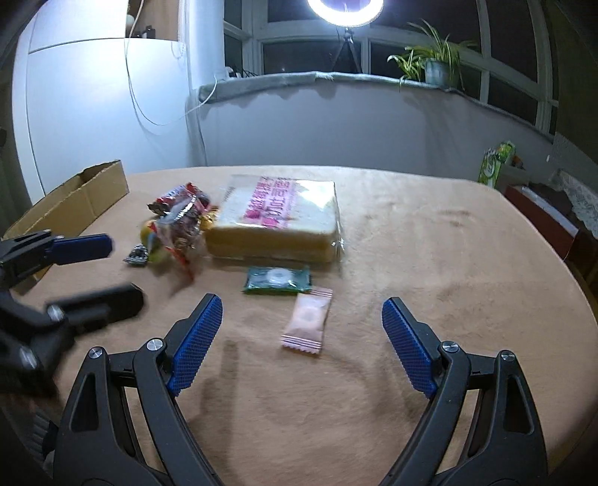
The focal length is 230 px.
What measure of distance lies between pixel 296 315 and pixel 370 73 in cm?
152.3

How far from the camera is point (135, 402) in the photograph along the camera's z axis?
0.081 m

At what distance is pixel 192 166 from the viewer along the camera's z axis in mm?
797

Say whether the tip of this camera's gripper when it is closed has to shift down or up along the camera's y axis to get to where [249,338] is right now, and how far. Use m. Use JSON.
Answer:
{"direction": "down", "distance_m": 0.024}

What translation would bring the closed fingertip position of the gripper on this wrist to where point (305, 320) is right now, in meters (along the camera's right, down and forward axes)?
(0.003, 0.014, 0.005)

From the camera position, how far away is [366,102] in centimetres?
63.0

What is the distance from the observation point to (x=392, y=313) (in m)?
0.100

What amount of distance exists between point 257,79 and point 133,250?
696mm

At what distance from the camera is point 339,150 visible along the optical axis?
2.406 feet

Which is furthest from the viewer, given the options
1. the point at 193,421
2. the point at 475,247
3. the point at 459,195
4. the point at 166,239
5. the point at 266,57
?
the point at 266,57

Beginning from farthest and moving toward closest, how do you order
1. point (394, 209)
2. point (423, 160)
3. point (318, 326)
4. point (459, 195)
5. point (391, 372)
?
point (423, 160), point (459, 195), point (394, 209), point (318, 326), point (391, 372)

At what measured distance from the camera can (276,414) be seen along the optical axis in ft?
0.291

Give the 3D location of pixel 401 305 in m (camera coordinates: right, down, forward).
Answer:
(0.049, 0.033, 0.099)

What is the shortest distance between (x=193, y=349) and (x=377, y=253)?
0.523 feet

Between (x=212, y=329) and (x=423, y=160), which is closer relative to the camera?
(x=212, y=329)

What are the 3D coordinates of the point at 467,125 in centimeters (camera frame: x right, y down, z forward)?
(60.1, -39.8, 59.1)

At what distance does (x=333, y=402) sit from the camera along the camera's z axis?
0.093 m

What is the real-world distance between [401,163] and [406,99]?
0.758 feet

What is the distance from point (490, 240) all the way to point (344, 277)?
0.187 meters

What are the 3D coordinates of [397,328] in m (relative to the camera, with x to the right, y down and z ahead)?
(0.045, 0.042, 0.093)

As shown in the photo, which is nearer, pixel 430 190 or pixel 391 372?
pixel 391 372

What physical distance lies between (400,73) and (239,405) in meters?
0.863

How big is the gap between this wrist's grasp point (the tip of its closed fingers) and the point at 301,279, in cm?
3.3

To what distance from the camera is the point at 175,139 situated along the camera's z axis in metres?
0.664

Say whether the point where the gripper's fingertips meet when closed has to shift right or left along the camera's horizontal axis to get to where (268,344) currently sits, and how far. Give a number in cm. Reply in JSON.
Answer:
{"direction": "left", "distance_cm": 1.9}

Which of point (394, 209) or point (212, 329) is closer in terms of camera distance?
point (212, 329)

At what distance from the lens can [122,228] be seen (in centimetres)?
23.4
